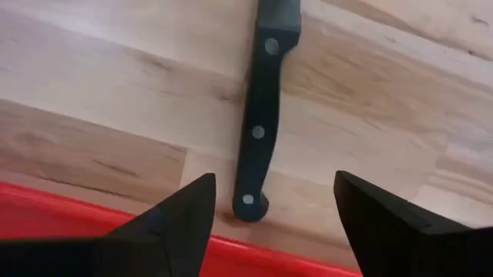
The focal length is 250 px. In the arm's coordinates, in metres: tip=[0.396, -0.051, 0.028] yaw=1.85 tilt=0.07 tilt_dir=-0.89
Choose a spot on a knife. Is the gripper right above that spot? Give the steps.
Knife: at (262, 122)
Where the gripper would land: (274, 159)
Gap right in the picture ≈ -0.007 m
Gap up in the picture ≈ 0.021 m
Picture right, in the arm's axes = (cos(yaw), sin(yaw)) = (cos(1.85), sin(1.85)) = (-0.276, 0.961)
Picture up, in the arm's axes = (-sin(yaw), cos(yaw)) = (-0.961, -0.276)
Move = gap right × picture right + gap up × picture up = -0.007 × (-0.276, 0.961) + 0.021 × (-0.961, -0.276) = (-0.018, -0.013) m
Goal = tip + move = (0.396, -0.051) + (-0.018, -0.013) = (0.378, -0.064) m
Distance to move = √((-0.018)² + (-0.013)²) = 0.022 m
Lined up (within 0.02 m)? 0.022 ≥ 0.02, so no
